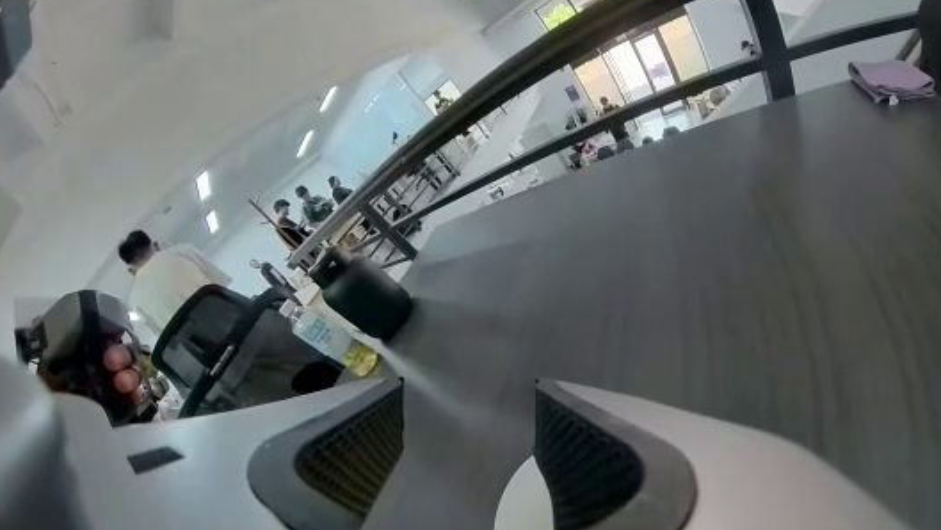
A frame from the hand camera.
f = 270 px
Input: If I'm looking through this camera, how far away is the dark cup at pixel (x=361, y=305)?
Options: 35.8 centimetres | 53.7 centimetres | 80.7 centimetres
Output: 53.7 centimetres
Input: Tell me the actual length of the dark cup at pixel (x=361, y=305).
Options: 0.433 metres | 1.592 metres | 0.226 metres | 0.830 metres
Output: 0.226 metres
